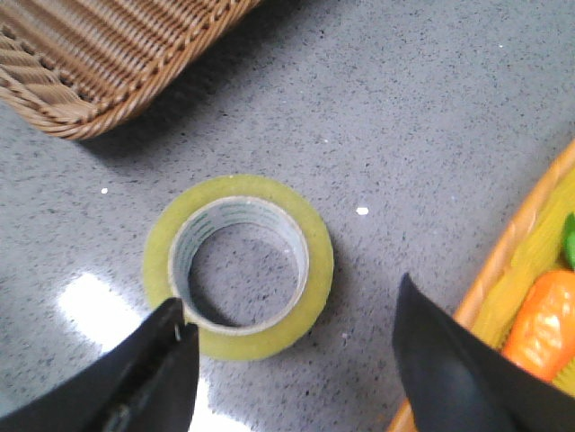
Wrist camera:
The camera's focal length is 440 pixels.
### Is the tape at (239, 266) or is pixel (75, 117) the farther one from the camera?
the tape at (239, 266)

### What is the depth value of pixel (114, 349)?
87mm

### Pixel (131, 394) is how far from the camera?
76mm

